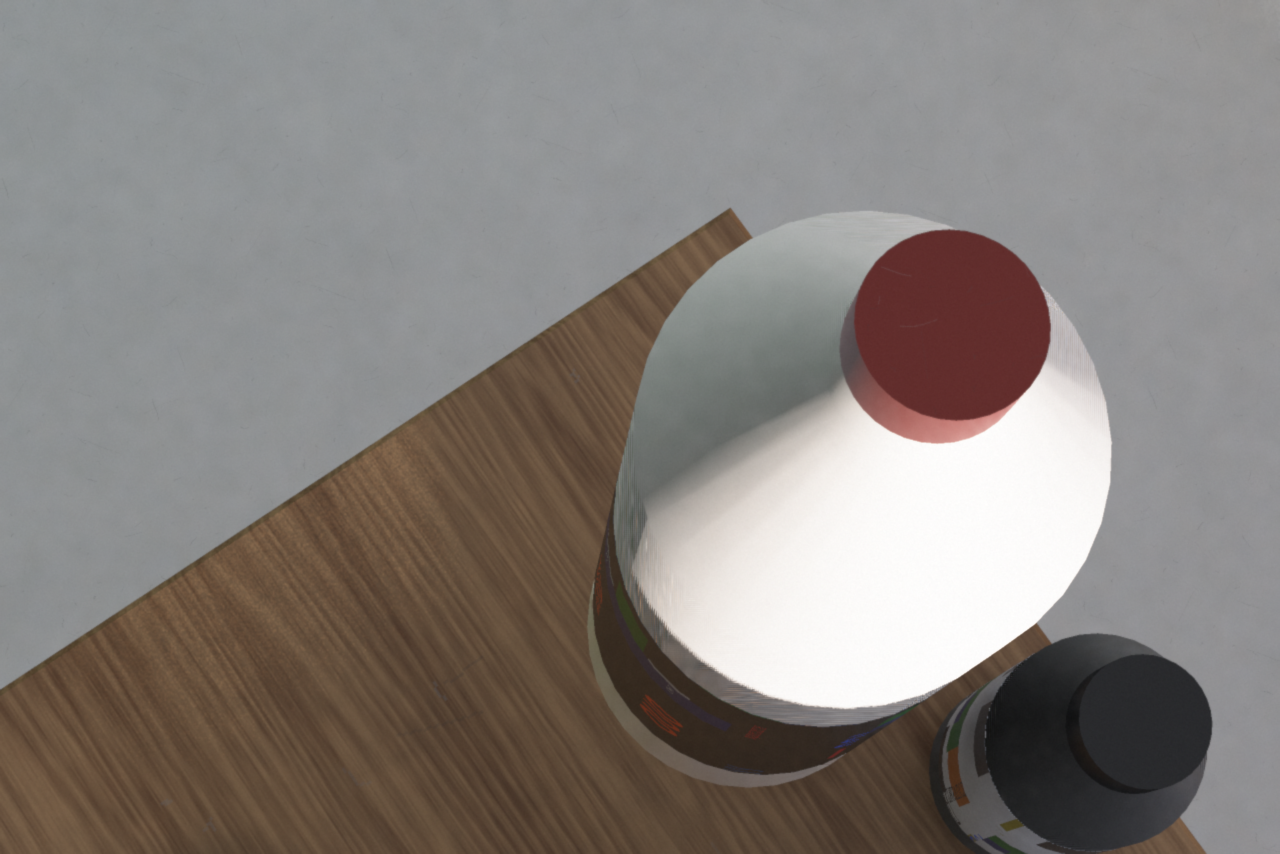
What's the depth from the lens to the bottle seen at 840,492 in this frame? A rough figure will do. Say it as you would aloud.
Thirty-nine centimetres
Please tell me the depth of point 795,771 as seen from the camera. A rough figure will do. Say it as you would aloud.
Sixty-one centimetres
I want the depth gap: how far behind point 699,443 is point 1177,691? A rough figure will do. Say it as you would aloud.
Twelve centimetres
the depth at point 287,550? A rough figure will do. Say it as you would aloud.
Sixty-six centimetres
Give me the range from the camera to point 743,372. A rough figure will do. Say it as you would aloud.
Forty-one centimetres
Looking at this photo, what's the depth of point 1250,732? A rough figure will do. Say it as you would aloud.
One hundred fifty centimetres
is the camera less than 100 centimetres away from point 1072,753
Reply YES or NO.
YES
